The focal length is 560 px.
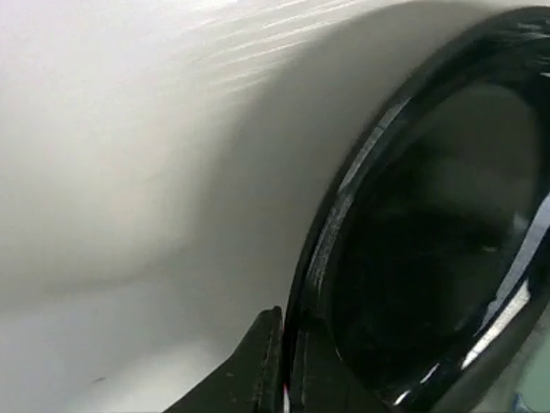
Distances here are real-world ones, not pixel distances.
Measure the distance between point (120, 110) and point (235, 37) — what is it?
0.031 meters

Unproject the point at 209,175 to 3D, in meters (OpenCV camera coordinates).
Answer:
(-0.017, -0.008, 0.148)

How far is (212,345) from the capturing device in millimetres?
172

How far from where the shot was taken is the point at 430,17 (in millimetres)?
154

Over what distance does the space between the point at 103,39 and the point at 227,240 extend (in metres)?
0.061

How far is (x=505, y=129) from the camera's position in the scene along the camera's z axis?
17.8cm

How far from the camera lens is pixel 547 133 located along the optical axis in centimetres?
18.6

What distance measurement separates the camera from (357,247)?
0.169 meters

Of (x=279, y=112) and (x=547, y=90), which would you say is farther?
(x=547, y=90)

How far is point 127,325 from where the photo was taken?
0.516 ft

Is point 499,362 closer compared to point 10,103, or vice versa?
point 10,103

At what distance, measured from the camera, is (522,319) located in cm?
22.2

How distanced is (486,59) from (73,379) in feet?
0.487

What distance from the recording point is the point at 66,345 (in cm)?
15.3

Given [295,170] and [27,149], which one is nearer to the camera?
[27,149]

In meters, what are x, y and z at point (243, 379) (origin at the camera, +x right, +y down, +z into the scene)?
(-0.005, 0.030, 0.096)

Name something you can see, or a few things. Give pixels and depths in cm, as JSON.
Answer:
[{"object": "plate", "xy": [462, 215], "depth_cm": 18.6}]

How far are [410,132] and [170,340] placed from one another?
93 mm
